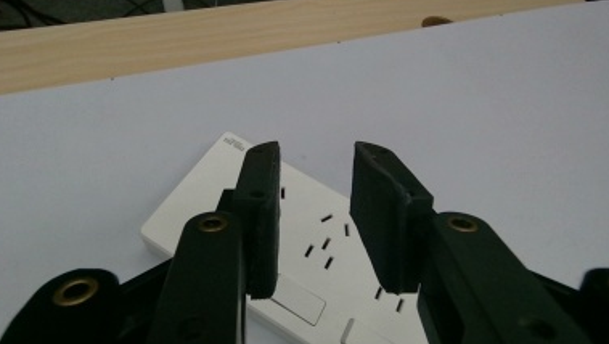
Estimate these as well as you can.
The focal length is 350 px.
**Tell me if pixel (535, 319) is farther away than pixel (363, 100).**
no

**Camera distance of pixel (76, 203) in centimetres? Roughly is fine. Don't use digits.**
twenty-one centimetres

**I need to know which of pixel (408, 187) and pixel (550, 39) is farther from the camera.**
pixel (550, 39)

**Distance, pixel (408, 187) to pixel (288, 235) in centimetres? Roughly is fine. Don't use digits.**
twelve centimetres

**Pixel (288, 235) is how far from the camera in centimetres? Roughly is fine. Don't use digits.**
twenty centimetres

**How far from the camera would you say pixel (81, 156) is in centimetres? Roughly is fine. Don't use digits.**
twenty-three centimetres

